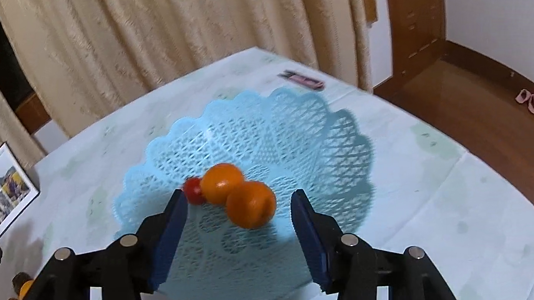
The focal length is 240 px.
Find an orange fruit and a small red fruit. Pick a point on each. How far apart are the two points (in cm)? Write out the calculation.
Orange fruit: at (251, 203), depth: about 16.6 cm
Small red fruit: at (191, 188), depth: about 22.0 cm
Difference across the image: about 5.3 cm
Depth difference = 22.0 - 16.6 = 5.4 cm
Straight-line distance = sqrt(difference across the image^2 + depth difference^2) = sqrt(5.3^2 + 5.4^2) = 7.6 cm
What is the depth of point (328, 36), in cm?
77.4
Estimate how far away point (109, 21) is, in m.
0.591
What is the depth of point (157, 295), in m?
0.161
